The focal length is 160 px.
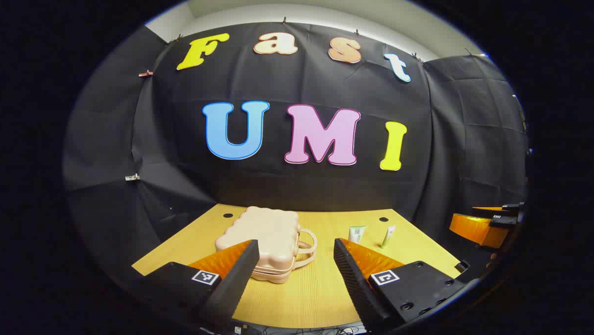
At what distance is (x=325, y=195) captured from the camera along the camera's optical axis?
78.2cm

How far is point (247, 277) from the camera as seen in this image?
3.76 inches

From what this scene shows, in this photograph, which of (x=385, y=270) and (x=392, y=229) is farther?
(x=392, y=229)

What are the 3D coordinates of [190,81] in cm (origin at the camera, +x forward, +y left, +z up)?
(58.2, 57.1, 52.6)

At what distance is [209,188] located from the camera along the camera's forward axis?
0.768m

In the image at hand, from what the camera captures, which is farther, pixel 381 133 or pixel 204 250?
pixel 381 133

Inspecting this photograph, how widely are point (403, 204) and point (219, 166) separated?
42.69 inches

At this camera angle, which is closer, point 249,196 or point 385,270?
point 385,270

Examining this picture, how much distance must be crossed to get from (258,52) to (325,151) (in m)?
0.674

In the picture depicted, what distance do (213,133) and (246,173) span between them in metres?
0.277

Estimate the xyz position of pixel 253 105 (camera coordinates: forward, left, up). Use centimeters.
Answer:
(64.6, 19.5, 32.0)

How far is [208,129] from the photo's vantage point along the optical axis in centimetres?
66.0

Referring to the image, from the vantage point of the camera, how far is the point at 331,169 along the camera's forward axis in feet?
2.443

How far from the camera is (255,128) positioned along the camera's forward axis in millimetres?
676

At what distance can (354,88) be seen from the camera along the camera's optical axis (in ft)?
2.072

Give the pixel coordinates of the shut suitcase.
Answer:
[261, 236]

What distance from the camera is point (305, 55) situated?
0.581 metres

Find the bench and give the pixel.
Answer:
(307, 293)

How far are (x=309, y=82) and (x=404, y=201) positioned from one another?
3.002 ft
